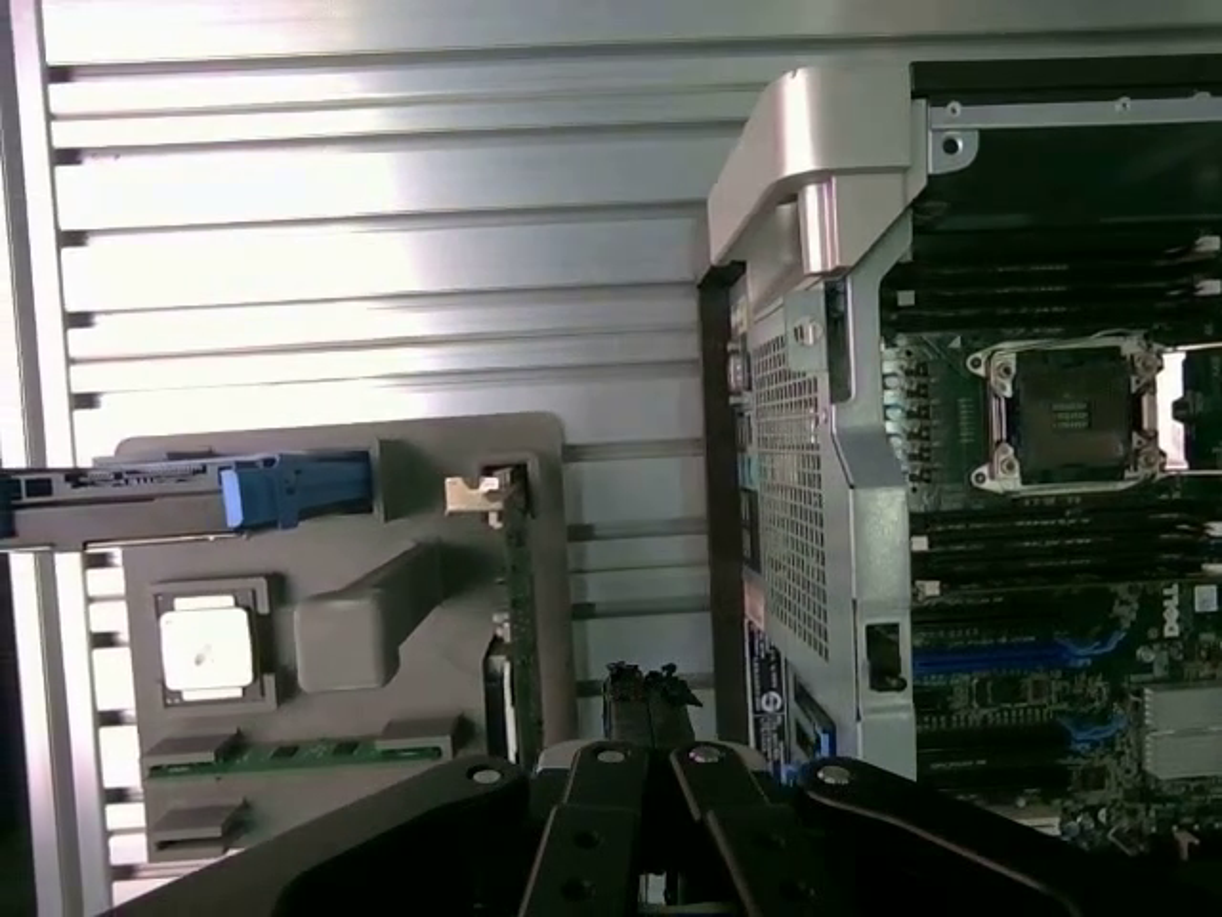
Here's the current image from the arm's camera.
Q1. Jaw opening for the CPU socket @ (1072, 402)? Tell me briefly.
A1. 8.2 centimetres, roughly.

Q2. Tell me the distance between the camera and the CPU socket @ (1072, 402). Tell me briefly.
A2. Close to 36.4 centimetres.

